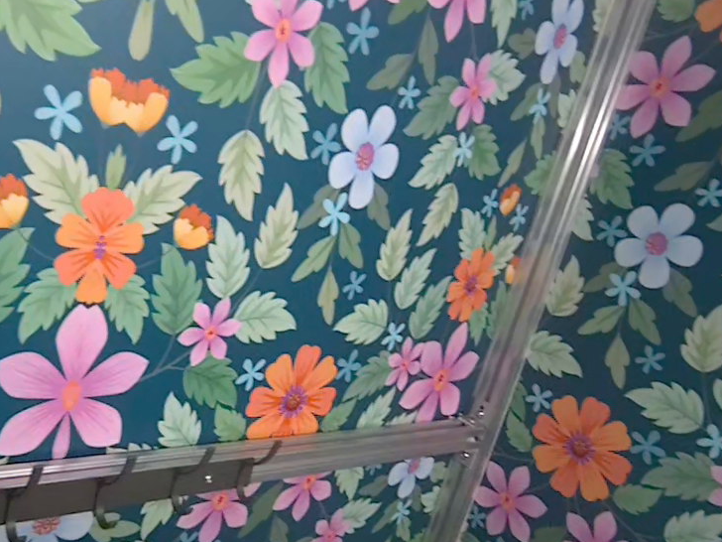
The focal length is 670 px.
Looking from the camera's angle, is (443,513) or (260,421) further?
(443,513)

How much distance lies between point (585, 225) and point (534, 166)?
0.100 meters

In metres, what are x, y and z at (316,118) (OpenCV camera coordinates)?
(-0.044, -0.119, 0.587)

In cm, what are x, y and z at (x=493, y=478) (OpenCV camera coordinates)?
(17.2, 27.1, 94.1)

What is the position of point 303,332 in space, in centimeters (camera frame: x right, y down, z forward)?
(-6.2, 5.9, 66.3)

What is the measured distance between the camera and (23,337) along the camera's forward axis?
45.2 cm

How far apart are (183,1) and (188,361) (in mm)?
273

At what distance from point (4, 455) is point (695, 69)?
0.794 m

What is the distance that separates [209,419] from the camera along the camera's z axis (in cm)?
61.1

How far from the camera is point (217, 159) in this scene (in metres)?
0.526

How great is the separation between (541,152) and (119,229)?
0.544 m

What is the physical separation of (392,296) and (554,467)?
328 mm

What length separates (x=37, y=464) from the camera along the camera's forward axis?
0.481 meters

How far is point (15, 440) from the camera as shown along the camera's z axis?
0.472m

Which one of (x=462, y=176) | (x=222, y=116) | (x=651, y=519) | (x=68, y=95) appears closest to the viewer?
(x=68, y=95)

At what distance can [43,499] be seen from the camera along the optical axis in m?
0.463

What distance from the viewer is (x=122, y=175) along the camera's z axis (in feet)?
1.547

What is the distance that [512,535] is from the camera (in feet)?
3.002

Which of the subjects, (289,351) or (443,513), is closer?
(289,351)

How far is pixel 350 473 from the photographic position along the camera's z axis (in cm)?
79.9

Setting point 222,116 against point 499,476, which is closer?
point 222,116

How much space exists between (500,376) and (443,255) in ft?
0.727

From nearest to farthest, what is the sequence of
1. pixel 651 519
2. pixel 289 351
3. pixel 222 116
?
pixel 222 116 → pixel 289 351 → pixel 651 519
